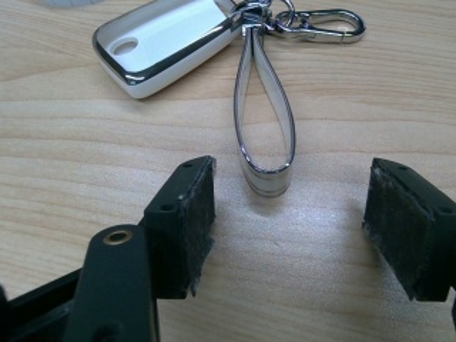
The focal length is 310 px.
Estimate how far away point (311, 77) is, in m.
0.142
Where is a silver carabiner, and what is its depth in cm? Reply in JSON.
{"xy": [307, 32], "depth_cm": 15.1}
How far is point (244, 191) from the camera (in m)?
0.113
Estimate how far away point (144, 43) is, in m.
0.134
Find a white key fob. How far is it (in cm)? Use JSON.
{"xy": [156, 42], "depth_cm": 13.4}
